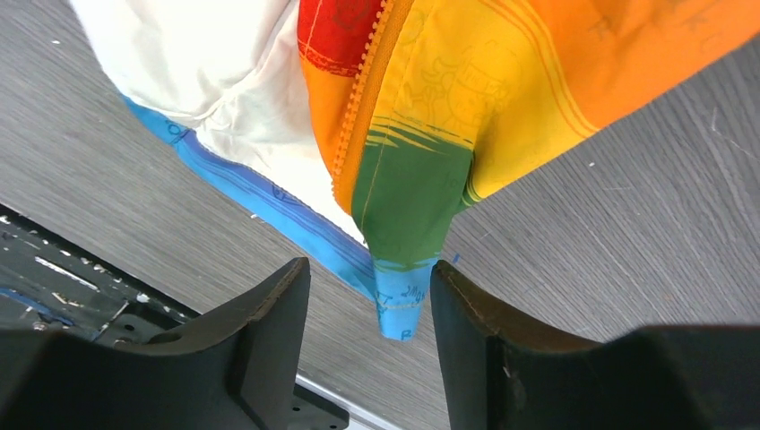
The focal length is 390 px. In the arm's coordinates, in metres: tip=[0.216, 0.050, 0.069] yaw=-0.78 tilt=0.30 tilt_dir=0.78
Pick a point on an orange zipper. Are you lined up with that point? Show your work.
Orange zipper: pixel (389, 22)
Going straight down, the gripper lands at: (367, 252)
Gap right in the image ≈ 0.008 m
Gap up in the image ≈ 0.082 m
Image right, in the arm's axes = (cos(yaw), sin(yaw)) = (cos(-0.78), sin(-0.78)) = (0.711, -0.703)
Image up, in the arm's axes = (-sin(yaw), cos(yaw)) = (0.703, 0.711)
Move = gap right · image right + gap up · image up = 0.008 · (0.711, -0.703) + 0.082 · (0.703, 0.711) = (0.063, 0.053) m
New position = tip + move = (0.216, 0.050) + (0.063, 0.053) = (0.279, 0.103) m
Distance to move = √(0.063² + 0.053²) = 0.082 m
Lined up (within 0.02 m)? 0.082 ≥ 0.02, so no
